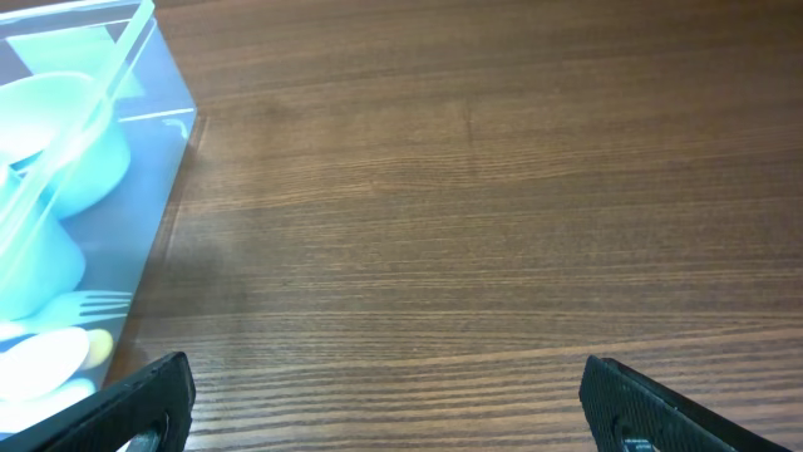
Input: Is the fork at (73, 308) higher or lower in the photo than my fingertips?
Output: Higher
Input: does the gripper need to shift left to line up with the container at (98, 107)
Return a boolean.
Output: True
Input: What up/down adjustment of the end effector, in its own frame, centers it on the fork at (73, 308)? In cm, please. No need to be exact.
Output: 6 down
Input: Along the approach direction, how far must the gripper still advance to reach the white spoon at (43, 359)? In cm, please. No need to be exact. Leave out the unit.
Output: 9
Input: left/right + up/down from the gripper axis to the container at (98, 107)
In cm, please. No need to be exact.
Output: 17 left; 4 up
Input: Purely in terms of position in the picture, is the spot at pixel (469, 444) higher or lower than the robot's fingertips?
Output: Lower
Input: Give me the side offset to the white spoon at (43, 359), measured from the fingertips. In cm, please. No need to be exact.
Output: 18 left
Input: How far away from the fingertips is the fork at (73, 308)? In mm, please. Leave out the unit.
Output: 222
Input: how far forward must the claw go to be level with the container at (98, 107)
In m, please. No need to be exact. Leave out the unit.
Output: 0.16
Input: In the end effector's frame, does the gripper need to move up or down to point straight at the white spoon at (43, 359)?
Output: down
